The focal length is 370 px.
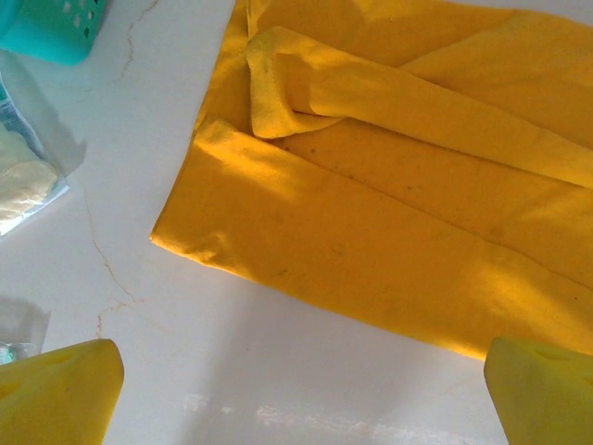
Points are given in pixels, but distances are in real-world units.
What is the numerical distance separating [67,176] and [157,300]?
10.0 cm

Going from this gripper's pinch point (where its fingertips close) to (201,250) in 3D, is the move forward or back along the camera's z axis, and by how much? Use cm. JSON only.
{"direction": "forward", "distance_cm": 13.2}

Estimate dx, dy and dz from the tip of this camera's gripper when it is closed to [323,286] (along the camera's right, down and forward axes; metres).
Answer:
(0.016, 0.007, 0.141)

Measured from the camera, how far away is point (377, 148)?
0.236 metres

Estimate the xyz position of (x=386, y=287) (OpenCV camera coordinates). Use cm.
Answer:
(5.8, 4.2, 23.5)

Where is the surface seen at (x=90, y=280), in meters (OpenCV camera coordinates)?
(-0.135, 0.038, 0.236)

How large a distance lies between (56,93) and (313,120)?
168 mm

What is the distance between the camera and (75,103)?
23.4 centimetres

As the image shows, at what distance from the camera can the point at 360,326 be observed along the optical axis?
238mm

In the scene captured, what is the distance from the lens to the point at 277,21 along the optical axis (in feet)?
0.742

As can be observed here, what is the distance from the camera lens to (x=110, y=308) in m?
0.236

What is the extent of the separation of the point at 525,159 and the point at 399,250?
100mm

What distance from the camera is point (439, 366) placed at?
0.239m

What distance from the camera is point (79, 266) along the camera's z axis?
9.27 inches

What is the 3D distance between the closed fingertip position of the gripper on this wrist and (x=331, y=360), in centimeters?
15.6

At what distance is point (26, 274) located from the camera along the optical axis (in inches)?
9.25

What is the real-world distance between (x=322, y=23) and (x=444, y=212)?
0.145m

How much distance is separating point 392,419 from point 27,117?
30.9cm

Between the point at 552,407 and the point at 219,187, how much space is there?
0.199 m

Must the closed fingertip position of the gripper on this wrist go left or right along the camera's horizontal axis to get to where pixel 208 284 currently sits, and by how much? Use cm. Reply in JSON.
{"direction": "left", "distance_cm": 5.9}

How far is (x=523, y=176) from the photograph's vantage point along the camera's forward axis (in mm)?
237

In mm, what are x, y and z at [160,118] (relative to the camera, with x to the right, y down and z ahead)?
(-88, -67, 235)
